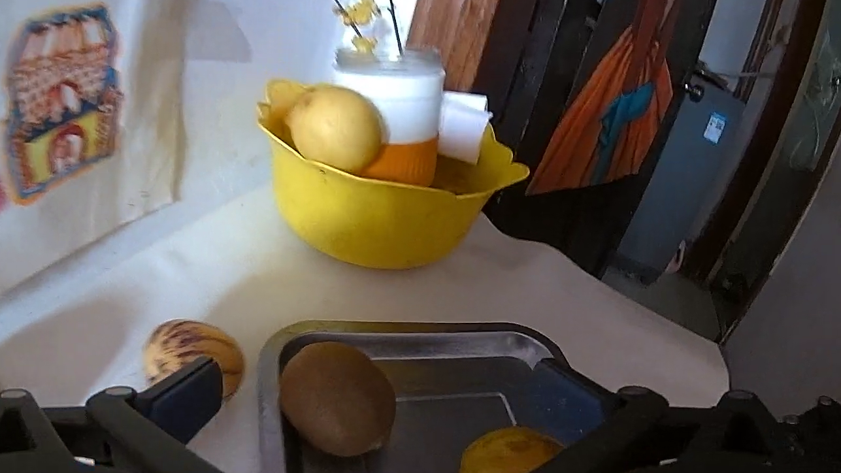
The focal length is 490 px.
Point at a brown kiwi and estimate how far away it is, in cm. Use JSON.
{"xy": [340, 403], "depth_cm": 22.4}
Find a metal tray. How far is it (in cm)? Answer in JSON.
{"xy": [464, 383], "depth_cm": 29.9}
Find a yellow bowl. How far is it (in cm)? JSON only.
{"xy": [359, 220], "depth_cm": 32.7}
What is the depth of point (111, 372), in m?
0.24
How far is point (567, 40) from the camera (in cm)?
61.7
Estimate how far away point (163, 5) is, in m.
0.25
